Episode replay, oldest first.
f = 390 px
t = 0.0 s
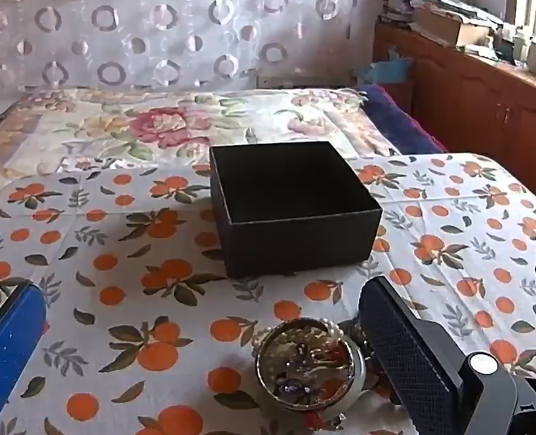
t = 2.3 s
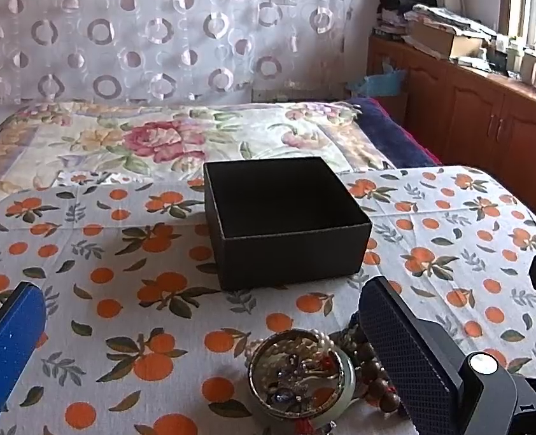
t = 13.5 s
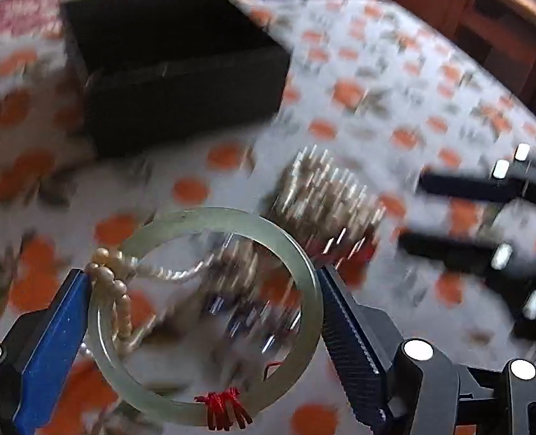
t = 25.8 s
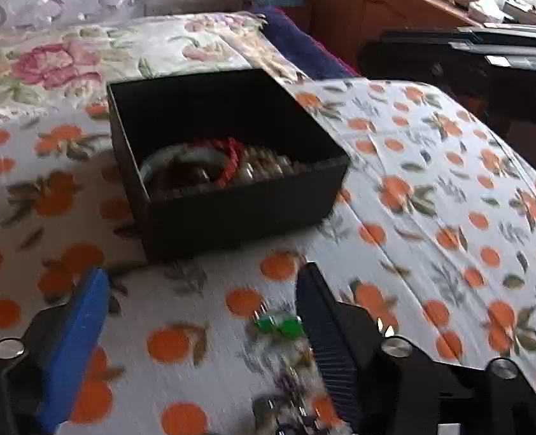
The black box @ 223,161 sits 25.8 cm from the camera.
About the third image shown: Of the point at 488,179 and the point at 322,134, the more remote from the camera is the point at 322,134.
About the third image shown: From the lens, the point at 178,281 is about 18.3 cm away.
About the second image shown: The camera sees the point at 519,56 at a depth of 150.1 cm.
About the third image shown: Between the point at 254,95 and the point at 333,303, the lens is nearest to the point at 333,303.
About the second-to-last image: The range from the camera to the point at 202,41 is 30.2 cm.
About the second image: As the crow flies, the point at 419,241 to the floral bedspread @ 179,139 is 97.0 cm.
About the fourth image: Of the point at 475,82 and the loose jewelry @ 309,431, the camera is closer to the point at 475,82.
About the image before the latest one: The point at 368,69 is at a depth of 34.0 cm.
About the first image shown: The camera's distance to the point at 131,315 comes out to 27.6 cm.
